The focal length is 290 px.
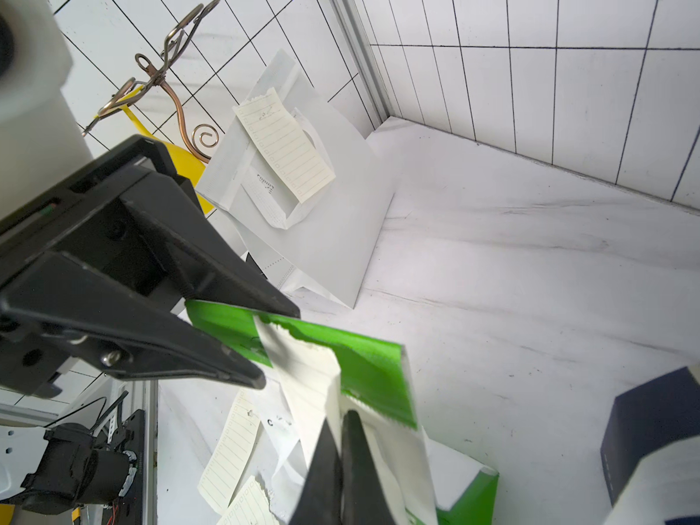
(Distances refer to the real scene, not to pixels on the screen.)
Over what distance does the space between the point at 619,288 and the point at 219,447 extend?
0.51 metres

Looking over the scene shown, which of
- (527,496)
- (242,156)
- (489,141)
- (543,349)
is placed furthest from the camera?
(489,141)

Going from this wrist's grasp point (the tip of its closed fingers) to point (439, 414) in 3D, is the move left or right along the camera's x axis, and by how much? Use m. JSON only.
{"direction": "right", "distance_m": 0.094}

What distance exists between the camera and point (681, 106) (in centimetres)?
26.4

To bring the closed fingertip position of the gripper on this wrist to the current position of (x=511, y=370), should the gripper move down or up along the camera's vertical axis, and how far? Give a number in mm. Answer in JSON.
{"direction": "down", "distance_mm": 49}

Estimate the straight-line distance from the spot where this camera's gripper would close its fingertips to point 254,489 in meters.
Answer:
0.34

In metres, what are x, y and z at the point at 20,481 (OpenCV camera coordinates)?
(-0.395, 0.245, 0.336)

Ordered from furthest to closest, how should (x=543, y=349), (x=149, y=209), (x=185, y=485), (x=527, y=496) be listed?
(x=185, y=485) → (x=543, y=349) → (x=527, y=496) → (x=149, y=209)

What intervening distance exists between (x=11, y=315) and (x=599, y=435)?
36.6cm

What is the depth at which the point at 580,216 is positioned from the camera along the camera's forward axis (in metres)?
0.34

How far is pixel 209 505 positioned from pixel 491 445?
0.35 meters

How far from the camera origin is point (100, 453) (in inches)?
16.59

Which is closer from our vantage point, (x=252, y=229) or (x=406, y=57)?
(x=252, y=229)

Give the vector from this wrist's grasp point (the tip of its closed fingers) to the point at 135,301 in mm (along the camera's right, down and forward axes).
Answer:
(-70, -38, 2)

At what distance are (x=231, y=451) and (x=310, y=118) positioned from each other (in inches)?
17.25

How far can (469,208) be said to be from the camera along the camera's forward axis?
16.73 inches

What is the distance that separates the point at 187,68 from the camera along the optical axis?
48.7cm

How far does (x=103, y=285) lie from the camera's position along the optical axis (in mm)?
95

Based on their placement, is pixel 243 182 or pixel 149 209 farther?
pixel 243 182

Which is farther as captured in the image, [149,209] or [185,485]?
[185,485]

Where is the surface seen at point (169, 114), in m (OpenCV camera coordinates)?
(-0.317, -0.241, 0.502)

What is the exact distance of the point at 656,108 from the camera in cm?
27.9

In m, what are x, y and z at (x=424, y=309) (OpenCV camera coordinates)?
(0.093, 0.055, 0.374)

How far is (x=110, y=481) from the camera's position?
413 mm

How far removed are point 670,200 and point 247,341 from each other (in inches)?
17.35

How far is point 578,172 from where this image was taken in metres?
0.39

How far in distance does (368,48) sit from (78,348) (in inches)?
25.94
